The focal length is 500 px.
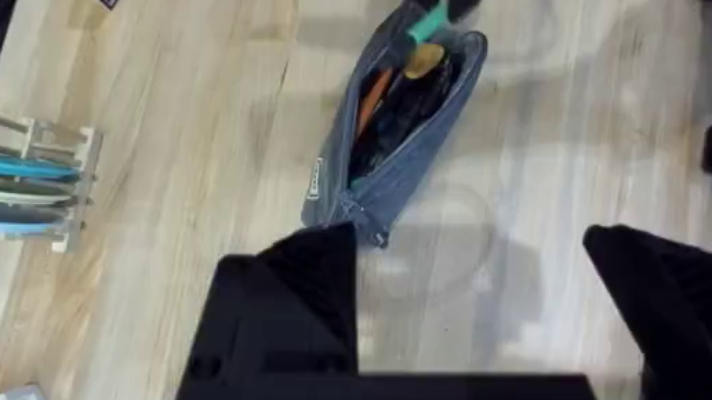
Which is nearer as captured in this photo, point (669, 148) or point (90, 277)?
point (669, 148)

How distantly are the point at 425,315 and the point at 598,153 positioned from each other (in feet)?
0.731

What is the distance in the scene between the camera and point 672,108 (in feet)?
1.554

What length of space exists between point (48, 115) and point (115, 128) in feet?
0.253

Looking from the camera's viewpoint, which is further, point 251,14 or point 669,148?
point 251,14

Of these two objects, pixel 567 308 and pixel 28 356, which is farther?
pixel 28 356

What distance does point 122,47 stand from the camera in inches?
21.01

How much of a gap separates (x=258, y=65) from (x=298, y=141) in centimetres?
9.2

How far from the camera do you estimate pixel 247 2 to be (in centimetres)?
52.8

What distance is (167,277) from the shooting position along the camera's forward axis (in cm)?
49.4

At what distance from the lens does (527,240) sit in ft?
1.537

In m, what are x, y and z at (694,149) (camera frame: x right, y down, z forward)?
(0.315, -0.047, 0.466)

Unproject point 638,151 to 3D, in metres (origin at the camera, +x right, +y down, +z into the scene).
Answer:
(0.265, -0.046, 0.471)

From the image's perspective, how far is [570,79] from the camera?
1.596ft

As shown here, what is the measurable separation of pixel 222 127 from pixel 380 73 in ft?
0.558

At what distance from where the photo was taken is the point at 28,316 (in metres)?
0.501

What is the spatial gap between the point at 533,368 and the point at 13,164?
48.1 cm

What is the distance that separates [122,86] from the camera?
0.527 metres

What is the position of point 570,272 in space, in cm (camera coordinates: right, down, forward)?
(19.7, 6.6, 46.1)

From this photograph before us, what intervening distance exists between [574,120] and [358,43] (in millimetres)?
225

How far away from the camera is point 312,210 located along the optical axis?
451 millimetres
